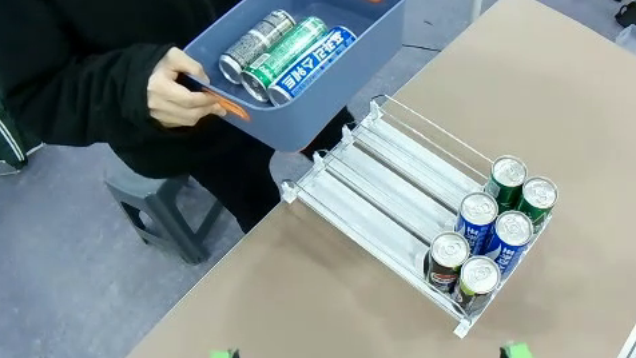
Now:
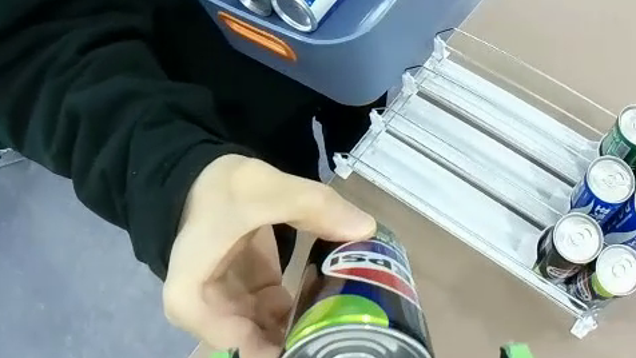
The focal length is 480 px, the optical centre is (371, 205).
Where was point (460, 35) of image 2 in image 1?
[390, 101]
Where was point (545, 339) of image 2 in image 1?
[433, 338]
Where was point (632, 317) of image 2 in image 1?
[508, 325]
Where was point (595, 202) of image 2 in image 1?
[465, 224]
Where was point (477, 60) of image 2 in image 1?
[403, 121]
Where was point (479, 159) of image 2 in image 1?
[393, 196]
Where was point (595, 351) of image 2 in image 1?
[474, 351]
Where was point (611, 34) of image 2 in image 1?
[518, 104]
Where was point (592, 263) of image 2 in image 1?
[458, 268]
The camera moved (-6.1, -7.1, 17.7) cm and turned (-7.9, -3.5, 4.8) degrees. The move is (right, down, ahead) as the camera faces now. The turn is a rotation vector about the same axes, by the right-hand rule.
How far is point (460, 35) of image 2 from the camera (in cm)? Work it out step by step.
In image 1: (390, 101)
Lens distortion: too large to triangulate
Depth by eye ~ 68.9 cm
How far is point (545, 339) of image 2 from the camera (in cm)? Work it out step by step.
In image 1: (433, 338)
Lens distortion: too large to triangulate
Depth by eye ~ 53.0 cm
